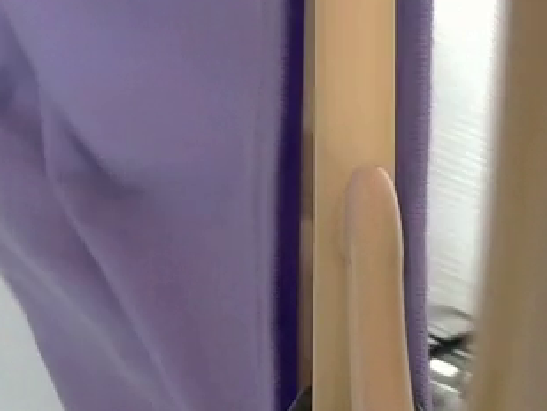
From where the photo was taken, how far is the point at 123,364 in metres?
0.351

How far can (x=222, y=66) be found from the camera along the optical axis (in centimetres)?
33.7

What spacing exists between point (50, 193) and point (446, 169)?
0.199m

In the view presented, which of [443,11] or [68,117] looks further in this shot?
[68,117]

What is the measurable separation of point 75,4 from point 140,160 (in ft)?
0.270

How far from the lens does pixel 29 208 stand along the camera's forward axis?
1.220 ft

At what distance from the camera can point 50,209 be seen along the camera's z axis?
36.9cm

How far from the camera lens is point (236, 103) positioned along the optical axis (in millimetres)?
334

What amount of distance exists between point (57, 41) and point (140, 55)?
45 millimetres

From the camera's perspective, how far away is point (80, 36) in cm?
36.4

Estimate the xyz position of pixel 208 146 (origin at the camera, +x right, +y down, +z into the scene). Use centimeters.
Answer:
(-3.0, -2.7, 34.0)

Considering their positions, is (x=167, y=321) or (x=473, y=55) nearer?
(x=473, y=55)

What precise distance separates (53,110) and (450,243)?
20.7 cm

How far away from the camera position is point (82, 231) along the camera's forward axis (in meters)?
0.363

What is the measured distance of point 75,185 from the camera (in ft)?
1.202

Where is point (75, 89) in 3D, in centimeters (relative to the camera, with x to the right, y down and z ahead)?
(-9.6, -5.6, 36.4)
